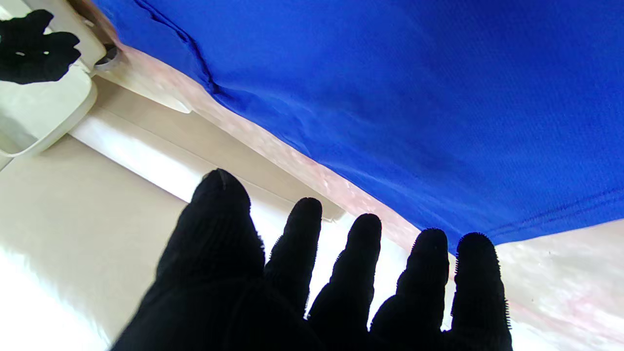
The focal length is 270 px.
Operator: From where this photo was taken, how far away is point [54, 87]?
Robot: approximately 49.9cm
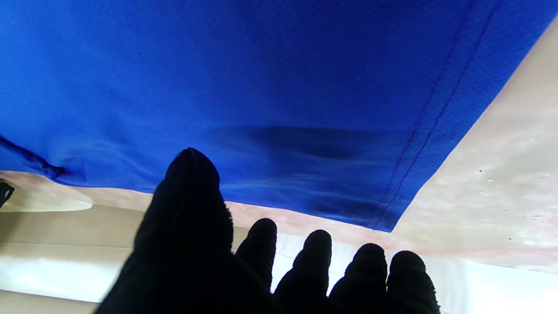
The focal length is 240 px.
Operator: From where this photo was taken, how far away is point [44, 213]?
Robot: approximately 45.1cm
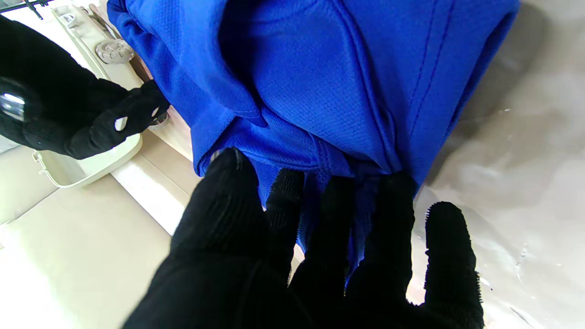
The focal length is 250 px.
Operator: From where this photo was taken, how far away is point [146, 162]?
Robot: approximately 58.7cm
